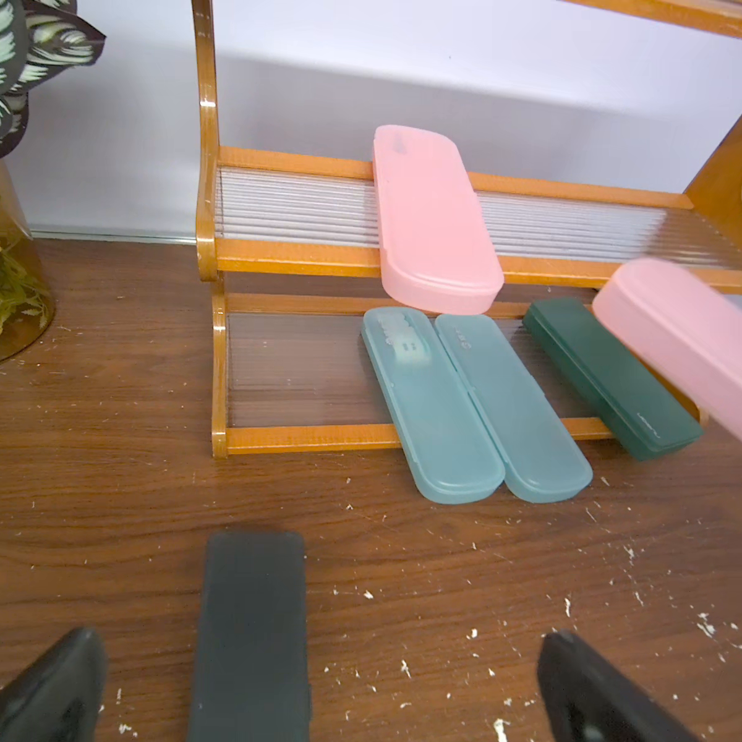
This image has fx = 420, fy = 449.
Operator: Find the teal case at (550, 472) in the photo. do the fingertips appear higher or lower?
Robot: lower
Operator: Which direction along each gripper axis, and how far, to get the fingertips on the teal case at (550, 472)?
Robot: right: 18.1 cm, down: 12.0 cm and forward: 22.2 cm
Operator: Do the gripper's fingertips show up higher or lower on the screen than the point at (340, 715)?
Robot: higher
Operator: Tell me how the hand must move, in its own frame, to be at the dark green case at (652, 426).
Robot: right: 30.2 cm, down: 11.0 cm and forward: 27.8 cm
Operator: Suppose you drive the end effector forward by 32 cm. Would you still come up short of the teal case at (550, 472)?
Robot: no
